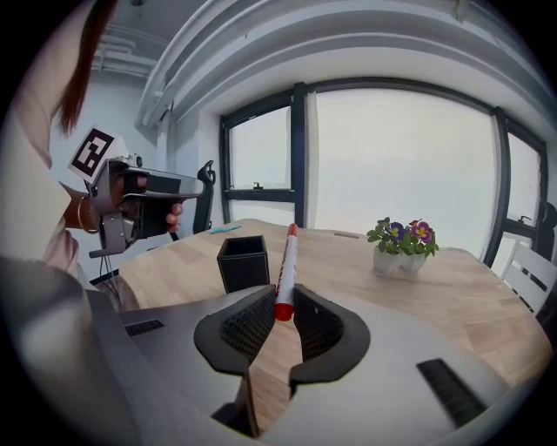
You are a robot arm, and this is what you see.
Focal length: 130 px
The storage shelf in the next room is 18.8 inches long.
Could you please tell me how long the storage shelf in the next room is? 18.8 inches
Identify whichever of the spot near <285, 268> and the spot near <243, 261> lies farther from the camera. spot near <243, 261>
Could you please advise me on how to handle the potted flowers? Lift them gently by their white pots so the petals and stems aren't damaged.
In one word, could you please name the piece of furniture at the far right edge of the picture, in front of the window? Chair
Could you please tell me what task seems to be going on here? Putting a pen into a container
